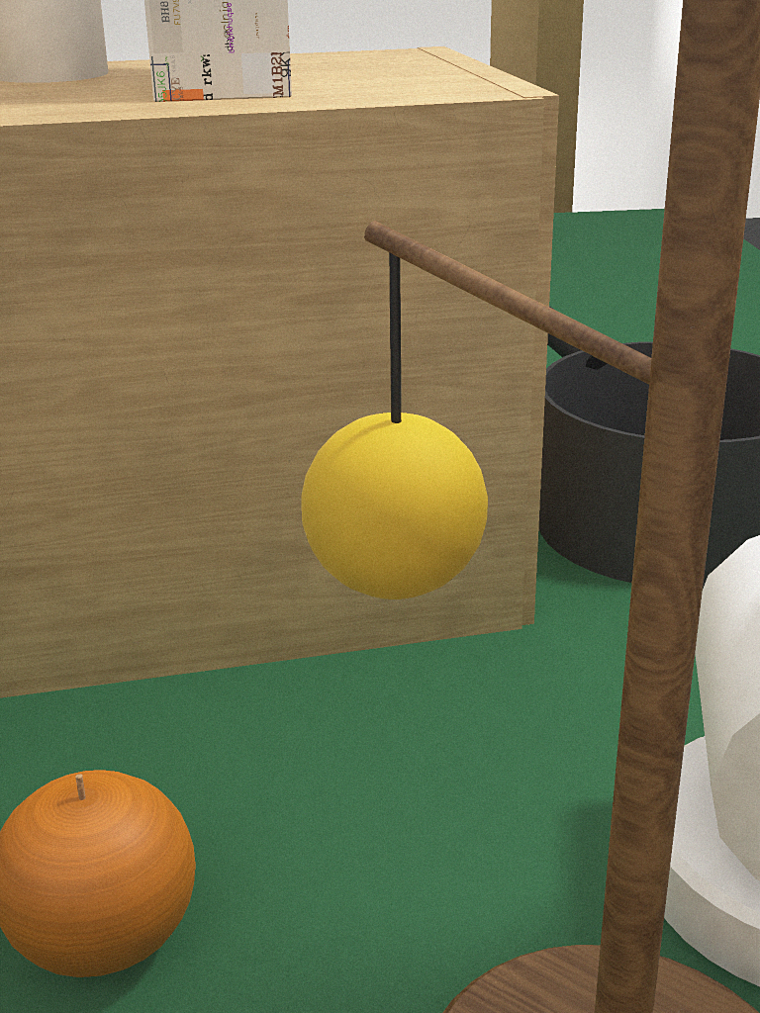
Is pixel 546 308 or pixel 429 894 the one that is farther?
pixel 429 894

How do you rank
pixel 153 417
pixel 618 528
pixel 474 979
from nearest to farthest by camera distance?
pixel 474 979, pixel 153 417, pixel 618 528

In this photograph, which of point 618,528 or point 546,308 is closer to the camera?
point 546,308

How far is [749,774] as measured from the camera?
43.0cm

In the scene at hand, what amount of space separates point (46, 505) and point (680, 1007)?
0.360 meters

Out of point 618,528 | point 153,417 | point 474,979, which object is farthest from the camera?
point 618,528

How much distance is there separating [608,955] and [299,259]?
0.337 meters

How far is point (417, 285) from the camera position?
1.950 feet

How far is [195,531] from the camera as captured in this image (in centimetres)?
62.6

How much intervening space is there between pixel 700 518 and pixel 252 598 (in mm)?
373

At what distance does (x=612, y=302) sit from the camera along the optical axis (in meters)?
1.232

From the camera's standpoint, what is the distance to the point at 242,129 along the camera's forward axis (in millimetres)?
546

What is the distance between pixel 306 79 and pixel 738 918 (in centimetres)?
44.4

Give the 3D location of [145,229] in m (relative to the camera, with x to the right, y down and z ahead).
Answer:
(-0.104, -0.124, 0.556)

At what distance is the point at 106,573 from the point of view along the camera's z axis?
62.6 centimetres

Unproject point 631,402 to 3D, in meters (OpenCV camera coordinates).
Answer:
(0.173, -0.072, 0.854)

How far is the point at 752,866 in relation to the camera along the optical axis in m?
0.448

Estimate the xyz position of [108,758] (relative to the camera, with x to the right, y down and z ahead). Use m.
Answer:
(-0.131, 0.121, 0.598)

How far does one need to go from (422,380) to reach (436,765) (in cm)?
18.7

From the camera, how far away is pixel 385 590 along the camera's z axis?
36.5 centimetres

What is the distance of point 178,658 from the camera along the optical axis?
2.154 ft

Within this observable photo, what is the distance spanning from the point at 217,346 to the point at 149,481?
0.249ft
